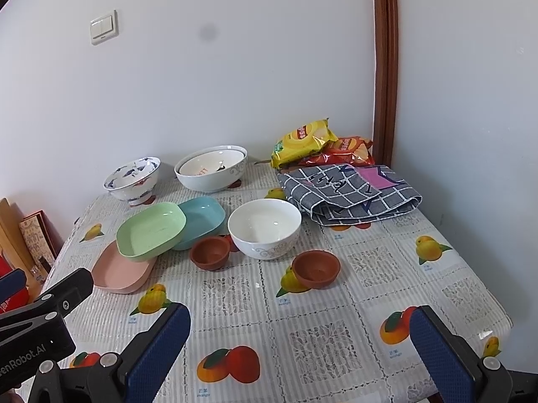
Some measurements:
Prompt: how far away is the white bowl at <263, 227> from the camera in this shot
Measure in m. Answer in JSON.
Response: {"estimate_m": 0.478}

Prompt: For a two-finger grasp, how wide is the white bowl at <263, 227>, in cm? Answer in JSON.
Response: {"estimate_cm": 11.9}

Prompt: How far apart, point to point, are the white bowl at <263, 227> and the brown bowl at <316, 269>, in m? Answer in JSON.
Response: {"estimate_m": 0.137}

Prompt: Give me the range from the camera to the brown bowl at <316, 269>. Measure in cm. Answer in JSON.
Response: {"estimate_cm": 40.4}

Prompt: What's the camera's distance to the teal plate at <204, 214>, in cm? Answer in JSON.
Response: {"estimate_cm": 53.8}

